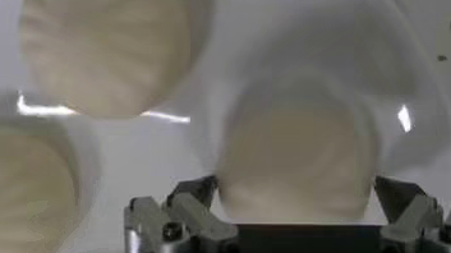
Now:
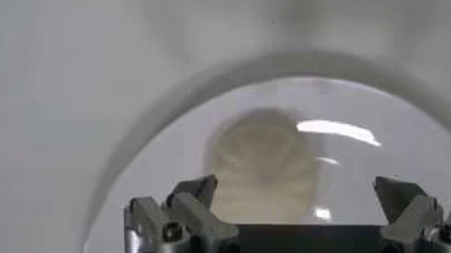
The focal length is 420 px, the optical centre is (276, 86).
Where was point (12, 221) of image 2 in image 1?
out of view
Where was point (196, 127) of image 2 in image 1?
out of view
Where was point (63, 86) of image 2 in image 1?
out of view
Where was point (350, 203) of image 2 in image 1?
[247, 94]
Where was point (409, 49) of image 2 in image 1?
out of view
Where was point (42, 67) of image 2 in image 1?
out of view
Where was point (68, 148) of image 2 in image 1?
out of view
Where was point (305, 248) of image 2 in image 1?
on the gripper
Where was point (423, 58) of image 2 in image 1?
out of view
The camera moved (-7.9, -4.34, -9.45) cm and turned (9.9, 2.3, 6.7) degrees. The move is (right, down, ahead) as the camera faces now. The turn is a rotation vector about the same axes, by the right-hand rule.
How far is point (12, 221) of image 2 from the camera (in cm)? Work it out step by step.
In image 1: out of view, so can't triangulate
Depth ~ 30.1 cm
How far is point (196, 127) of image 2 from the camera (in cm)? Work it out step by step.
In image 1: out of view, so can't triangulate
Depth ~ 29.7 cm
